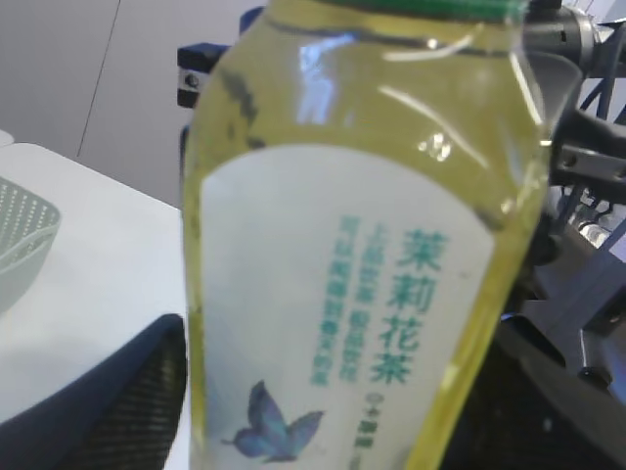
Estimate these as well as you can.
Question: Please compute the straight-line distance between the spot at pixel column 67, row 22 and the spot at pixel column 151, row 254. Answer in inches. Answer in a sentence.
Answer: The Euclidean distance from the spot at pixel column 67, row 22 to the spot at pixel column 151, row 254 measures 33.3 in.

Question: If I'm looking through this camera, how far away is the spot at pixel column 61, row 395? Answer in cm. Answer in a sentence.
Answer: The estimated depth of the spot at pixel column 61, row 395 from the camera is 8.2 cm.

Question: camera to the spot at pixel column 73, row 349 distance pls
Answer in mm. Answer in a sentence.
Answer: The depth of the spot at pixel column 73, row 349 is 436 mm.

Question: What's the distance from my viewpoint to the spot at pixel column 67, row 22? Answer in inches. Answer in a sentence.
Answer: The camera is separated from the spot at pixel column 67, row 22 by 45.9 in.

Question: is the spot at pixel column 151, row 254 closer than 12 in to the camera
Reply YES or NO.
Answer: NO

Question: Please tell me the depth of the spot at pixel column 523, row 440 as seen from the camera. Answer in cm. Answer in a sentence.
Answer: From the lens, the spot at pixel column 523, row 440 is about 8.6 cm away.

